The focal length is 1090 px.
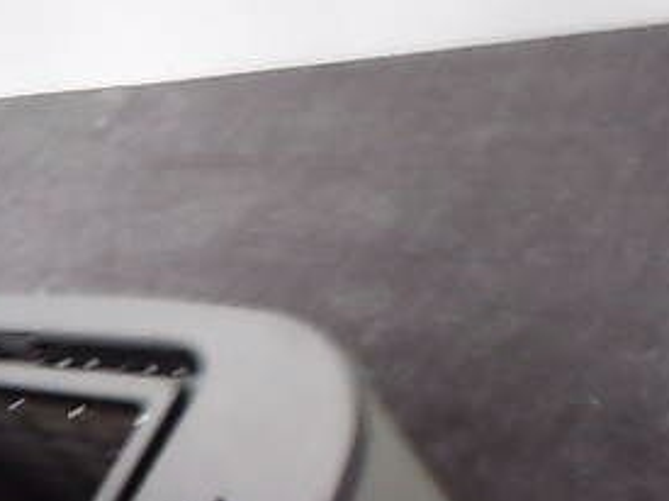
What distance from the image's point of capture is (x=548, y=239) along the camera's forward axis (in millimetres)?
499

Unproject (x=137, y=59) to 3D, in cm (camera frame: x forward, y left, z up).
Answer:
(79.3, 14.3, 13.9)

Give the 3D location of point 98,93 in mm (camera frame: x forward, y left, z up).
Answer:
(837, 181, 121)

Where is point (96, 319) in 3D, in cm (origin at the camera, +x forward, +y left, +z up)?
(28.1, 6.2, -1.8)

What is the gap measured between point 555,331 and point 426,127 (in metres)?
0.180

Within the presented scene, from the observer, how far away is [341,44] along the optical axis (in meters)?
0.688

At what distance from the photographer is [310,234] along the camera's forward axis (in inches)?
22.94

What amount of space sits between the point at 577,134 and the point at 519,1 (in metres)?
0.102

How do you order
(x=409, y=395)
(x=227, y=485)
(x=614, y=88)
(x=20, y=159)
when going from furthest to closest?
(x=20, y=159)
(x=614, y=88)
(x=409, y=395)
(x=227, y=485)

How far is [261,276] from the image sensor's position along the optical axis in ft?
1.899

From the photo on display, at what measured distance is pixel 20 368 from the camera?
0.284 metres

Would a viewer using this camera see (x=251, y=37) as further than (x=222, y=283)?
Yes

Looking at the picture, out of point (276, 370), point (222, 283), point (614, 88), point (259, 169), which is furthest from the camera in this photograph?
point (259, 169)

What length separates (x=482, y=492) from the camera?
0.417m

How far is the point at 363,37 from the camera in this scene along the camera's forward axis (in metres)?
0.675

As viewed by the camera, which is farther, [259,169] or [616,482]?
[259,169]

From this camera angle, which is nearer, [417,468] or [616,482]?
[417,468]

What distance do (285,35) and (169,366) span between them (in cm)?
47.6

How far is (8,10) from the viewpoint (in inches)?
32.38

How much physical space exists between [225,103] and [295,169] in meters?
0.120

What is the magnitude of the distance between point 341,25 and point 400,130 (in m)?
0.099

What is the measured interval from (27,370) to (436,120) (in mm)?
364

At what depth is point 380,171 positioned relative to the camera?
1.954ft
